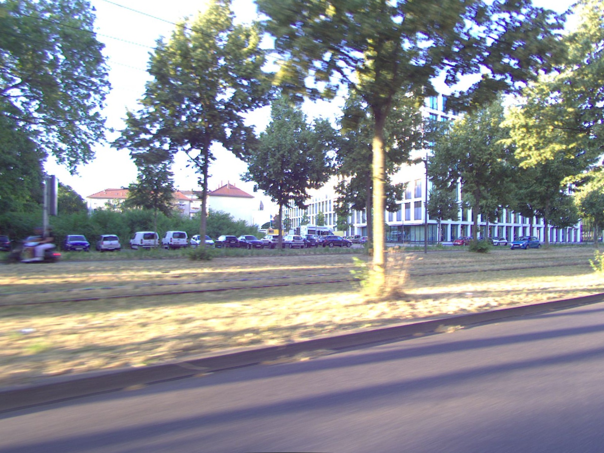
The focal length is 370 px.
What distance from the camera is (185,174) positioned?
16632mm

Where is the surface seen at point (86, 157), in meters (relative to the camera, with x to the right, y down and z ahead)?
(-18.37, -5.65, 31.08)

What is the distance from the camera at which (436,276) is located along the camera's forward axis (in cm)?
1125

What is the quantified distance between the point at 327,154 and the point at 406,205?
44.3 metres

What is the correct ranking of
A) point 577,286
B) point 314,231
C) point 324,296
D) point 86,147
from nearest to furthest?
1. point 324,296
2. point 577,286
3. point 86,147
4. point 314,231

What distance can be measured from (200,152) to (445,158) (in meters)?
18.7

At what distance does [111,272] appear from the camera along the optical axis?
435 inches

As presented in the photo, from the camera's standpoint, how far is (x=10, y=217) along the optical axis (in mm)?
33028

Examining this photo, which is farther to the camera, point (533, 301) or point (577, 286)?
point (577, 286)

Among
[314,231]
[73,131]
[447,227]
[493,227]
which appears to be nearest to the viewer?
[73,131]

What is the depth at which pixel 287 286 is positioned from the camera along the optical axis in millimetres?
8823

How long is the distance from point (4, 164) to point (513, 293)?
6234 centimetres

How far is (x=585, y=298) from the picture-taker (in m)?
8.61

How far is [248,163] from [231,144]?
40.9 ft

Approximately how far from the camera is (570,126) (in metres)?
11.8

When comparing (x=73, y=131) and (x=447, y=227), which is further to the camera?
(x=447, y=227)

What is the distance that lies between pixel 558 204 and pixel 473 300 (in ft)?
173

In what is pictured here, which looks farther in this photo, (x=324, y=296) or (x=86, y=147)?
(x=86, y=147)

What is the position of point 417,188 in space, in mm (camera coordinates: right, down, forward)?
(18506, -5912, 60684)

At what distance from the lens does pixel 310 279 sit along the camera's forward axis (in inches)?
411

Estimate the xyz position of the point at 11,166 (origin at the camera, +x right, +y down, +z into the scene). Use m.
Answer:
(-40.11, -7.94, 50.07)

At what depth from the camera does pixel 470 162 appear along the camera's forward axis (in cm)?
2558

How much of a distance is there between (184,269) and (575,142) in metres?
12.9
